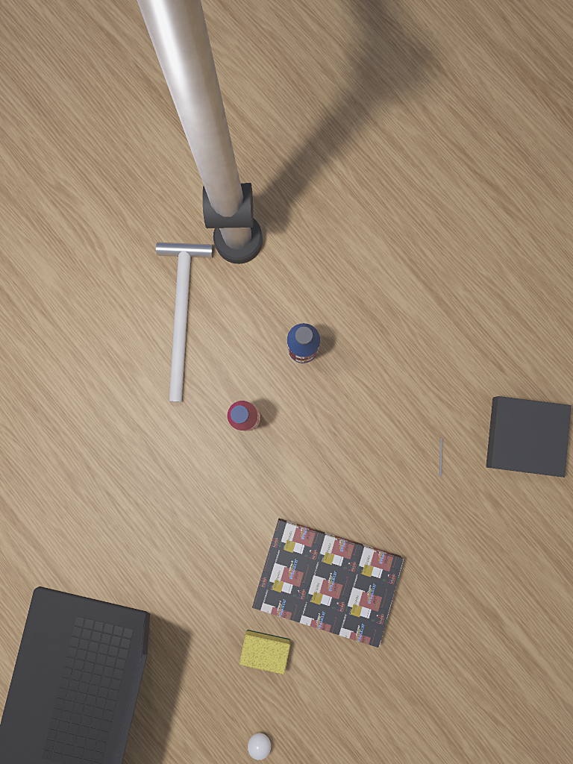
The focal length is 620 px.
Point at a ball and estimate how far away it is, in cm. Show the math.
Pixel: (259, 746)
Opposite edges: (248, 746), (270, 746)
Size in the image = 270 - 248 = 22 px
Actual size: about 4.1 cm
Distance from the camera = focal length * actual size / size in the image = 620 * 4.1 / 22 = 115.5 cm
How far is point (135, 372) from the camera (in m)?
1.229
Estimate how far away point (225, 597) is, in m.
1.187
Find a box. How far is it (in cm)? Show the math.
Pixel: (528, 436)
Opposite edges: (490, 431), (567, 441)
Size in the image = sqrt((567 - 490)^2 + (441 - 431)^2) = 78 px
Actual size: about 14.2 cm
Distance from the camera = focal length * actual size / size in the image = 620 * 14.2 / 78 = 112.9 cm
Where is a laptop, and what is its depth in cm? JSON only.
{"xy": [74, 681], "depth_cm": 116.5}
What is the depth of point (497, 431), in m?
1.171
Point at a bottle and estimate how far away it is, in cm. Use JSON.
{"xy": [243, 415], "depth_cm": 104.8}
